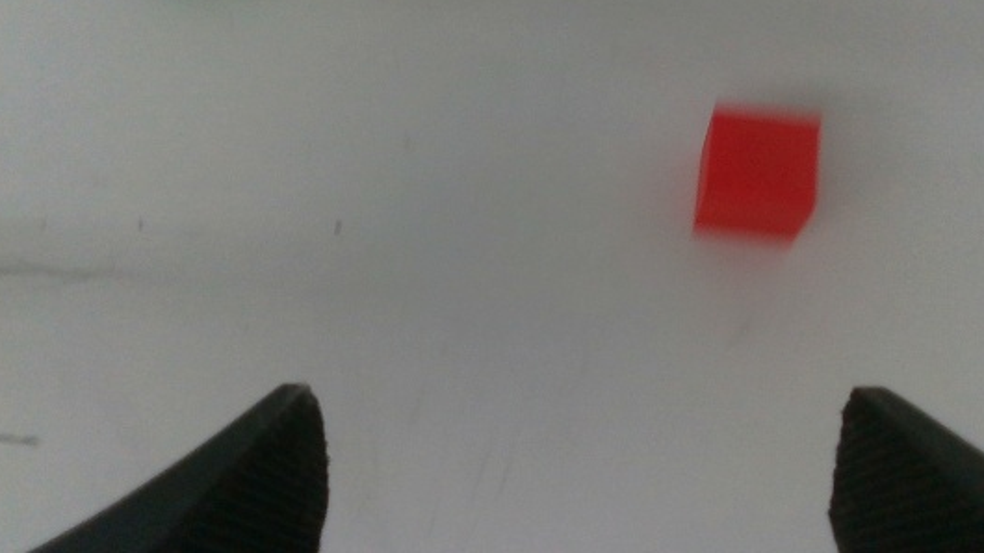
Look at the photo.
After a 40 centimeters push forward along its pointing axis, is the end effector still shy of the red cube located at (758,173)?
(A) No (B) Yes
(A) No
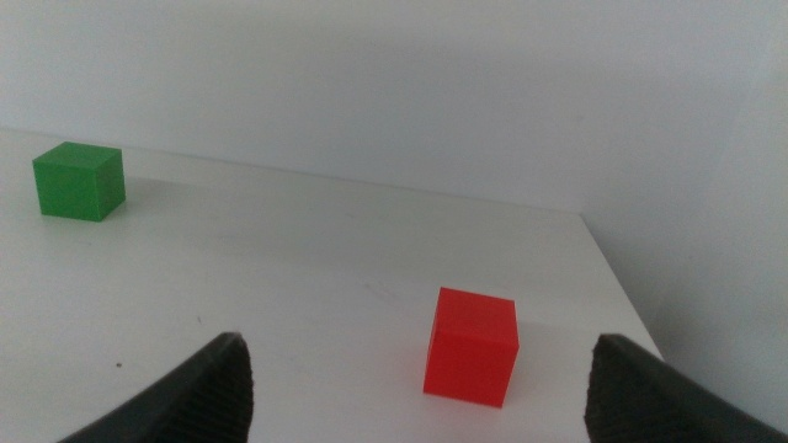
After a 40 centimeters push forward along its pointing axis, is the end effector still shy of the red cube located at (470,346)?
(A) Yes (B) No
(B) No
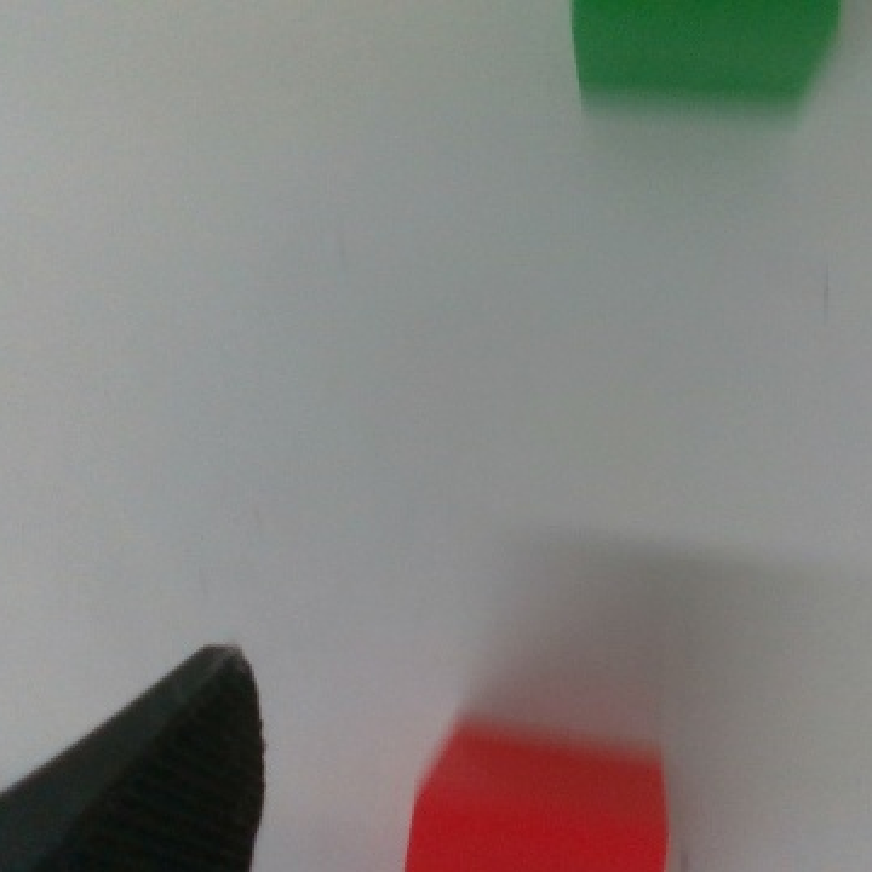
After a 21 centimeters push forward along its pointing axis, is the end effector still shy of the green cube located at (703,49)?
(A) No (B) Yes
(A) No
